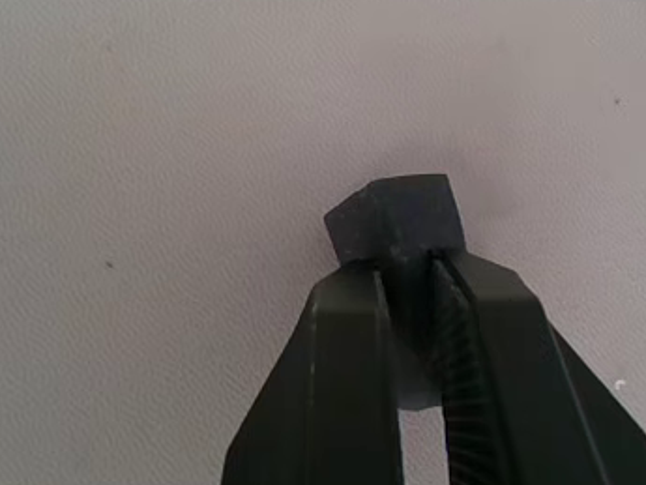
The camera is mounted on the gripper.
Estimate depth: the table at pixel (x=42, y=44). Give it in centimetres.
10.9
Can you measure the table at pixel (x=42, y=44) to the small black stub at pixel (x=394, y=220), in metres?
0.059
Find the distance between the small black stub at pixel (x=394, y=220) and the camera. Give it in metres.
0.094
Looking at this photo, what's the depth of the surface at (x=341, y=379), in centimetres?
6.8
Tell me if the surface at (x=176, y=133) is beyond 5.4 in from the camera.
no
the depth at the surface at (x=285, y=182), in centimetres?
11.1
